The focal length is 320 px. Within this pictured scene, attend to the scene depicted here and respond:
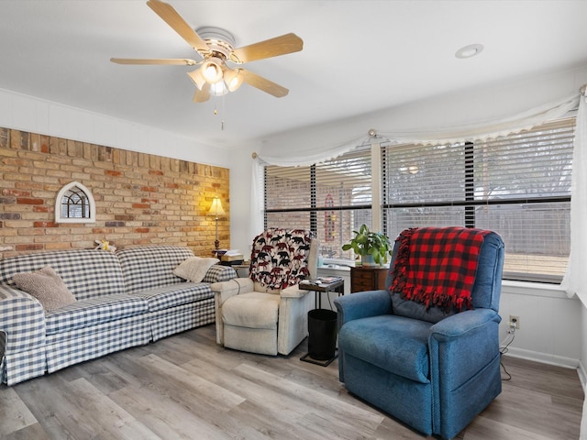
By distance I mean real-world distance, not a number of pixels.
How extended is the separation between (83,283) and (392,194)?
3.34 metres

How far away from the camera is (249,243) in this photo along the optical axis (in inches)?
194

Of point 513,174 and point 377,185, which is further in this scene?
point 377,185

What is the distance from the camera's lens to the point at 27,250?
314cm

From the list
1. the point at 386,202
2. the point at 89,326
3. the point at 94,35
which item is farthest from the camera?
the point at 386,202

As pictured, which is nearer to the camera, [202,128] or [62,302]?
[62,302]

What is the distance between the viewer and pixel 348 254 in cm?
404

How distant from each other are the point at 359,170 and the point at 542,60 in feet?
6.34

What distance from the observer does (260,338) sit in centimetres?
285

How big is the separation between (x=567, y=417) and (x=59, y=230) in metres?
4.42

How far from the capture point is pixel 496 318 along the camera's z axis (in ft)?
6.60

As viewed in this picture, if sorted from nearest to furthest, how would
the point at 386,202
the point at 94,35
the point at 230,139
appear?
1. the point at 94,35
2. the point at 386,202
3. the point at 230,139

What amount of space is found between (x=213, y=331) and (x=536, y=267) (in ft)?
10.6

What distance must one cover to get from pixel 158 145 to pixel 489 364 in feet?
13.7

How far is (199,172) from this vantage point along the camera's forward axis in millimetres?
4770

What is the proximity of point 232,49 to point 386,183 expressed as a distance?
88.5 inches

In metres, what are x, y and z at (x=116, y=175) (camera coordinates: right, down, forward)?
(-2.08, -0.52, 3.81)

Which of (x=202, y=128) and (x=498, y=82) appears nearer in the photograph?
(x=498, y=82)

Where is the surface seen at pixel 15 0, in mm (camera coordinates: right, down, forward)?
(-1553, -1226, 1812)

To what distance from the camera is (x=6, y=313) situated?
7.55ft

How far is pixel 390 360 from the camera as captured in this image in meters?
1.83

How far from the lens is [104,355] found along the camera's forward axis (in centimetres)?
285

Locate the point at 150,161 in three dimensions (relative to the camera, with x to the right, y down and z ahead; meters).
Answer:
(-1.83, -0.75, 4.16)
